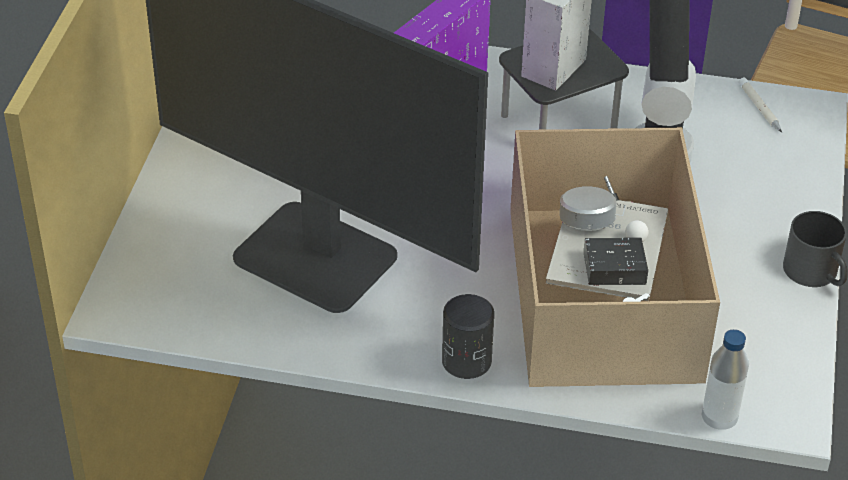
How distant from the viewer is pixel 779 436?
8.430 ft

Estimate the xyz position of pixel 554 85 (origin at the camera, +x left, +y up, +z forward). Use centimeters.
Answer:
(-21.2, 25.1, 292.0)

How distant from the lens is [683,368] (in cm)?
261.6

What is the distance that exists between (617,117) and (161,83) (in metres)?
0.77

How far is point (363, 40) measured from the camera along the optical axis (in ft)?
8.05

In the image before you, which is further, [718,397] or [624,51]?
[624,51]

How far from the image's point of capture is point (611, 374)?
2619mm

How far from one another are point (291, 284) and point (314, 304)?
2.01 inches

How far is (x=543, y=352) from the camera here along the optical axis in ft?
8.47

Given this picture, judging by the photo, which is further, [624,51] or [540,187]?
[624,51]

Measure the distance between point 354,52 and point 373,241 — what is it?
443 millimetres

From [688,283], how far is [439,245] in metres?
0.40

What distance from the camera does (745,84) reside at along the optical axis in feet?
10.26

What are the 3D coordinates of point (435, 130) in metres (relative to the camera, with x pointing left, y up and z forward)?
(-0.016, 0.151, 2.478)

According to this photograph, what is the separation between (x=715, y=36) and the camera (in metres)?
4.81

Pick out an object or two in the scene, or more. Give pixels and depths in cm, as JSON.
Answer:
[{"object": "monitor", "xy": [328, 134], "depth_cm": 261.5}, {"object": "bottle", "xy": [726, 382], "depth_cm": 250.9}]

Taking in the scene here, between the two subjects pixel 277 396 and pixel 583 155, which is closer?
pixel 583 155

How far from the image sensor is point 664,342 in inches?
101.42
